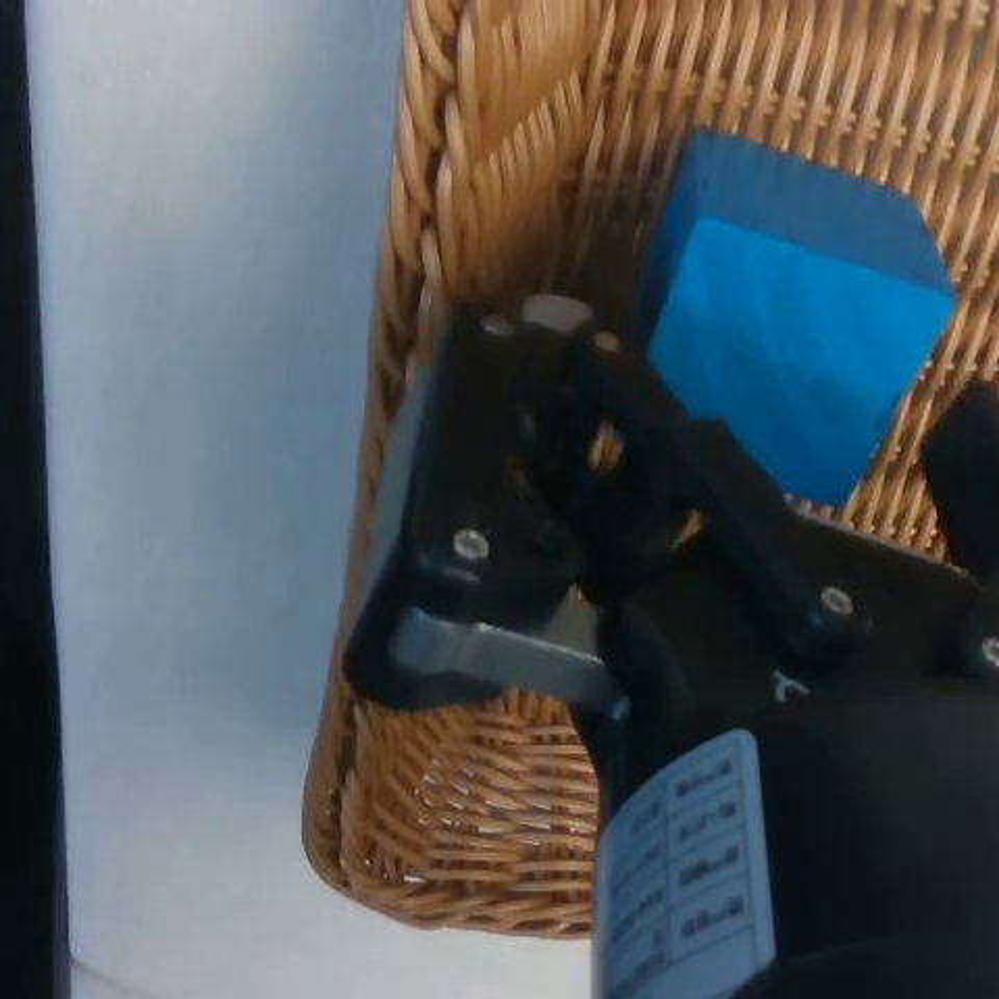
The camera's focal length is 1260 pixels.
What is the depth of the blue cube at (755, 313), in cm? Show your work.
True size ≈ 5.6 cm
Opposite edges: (641, 275), (921, 369)
Size in the image = √((921 - 641)² + (369 - 275)²) = 295 px
Depth = focal length · true size / size in the image = 1260 · 5.6 / 295 = 23.9 cm
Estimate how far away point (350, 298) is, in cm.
30.0
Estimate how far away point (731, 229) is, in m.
0.217
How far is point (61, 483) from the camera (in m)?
0.334
